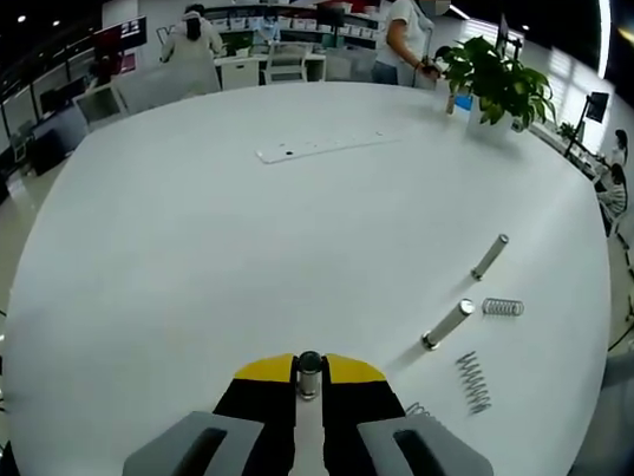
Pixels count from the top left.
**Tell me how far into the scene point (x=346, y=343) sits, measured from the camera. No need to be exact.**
Around 0.18 m

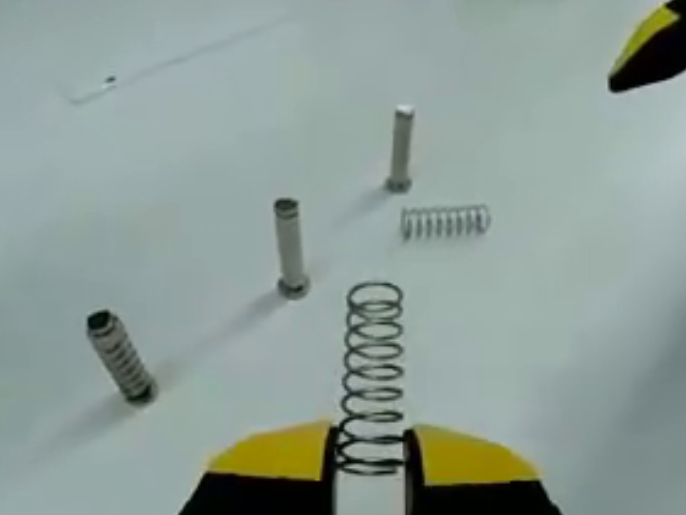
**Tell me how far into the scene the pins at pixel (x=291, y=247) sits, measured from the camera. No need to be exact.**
Around 0.25 m

